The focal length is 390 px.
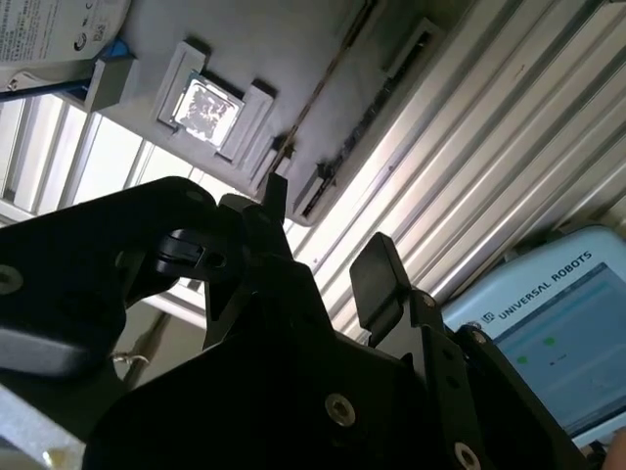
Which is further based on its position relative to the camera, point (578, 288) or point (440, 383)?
point (578, 288)

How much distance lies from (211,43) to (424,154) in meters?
0.160

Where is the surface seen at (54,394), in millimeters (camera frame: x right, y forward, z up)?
(-40, 59, -25)

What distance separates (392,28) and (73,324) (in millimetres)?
234

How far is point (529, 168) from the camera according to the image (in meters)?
0.280

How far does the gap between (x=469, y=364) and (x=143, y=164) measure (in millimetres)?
261

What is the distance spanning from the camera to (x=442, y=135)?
270 millimetres

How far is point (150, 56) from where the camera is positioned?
0.241m

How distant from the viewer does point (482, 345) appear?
0.108m

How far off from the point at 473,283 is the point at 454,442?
289 mm

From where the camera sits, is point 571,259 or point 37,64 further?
point 571,259

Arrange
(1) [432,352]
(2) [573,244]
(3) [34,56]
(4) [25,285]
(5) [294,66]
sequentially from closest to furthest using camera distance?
1. (4) [25,285]
2. (1) [432,352]
3. (3) [34,56]
4. (5) [294,66]
5. (2) [573,244]

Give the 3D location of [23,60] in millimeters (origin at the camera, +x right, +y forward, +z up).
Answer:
(-127, 168, 76)

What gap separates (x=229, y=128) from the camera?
0.253 meters

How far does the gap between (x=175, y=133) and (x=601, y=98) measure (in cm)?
28.7

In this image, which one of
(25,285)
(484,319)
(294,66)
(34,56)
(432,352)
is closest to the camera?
(25,285)

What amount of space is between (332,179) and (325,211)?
4.3 centimetres

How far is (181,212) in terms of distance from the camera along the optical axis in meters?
0.097

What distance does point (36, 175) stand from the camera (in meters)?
0.291

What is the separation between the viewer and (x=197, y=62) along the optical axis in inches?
9.31

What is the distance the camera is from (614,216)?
29.8cm

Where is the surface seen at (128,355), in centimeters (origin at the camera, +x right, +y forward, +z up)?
(-23.6, 49.2, -15.6)

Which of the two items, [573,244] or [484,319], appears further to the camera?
[484,319]
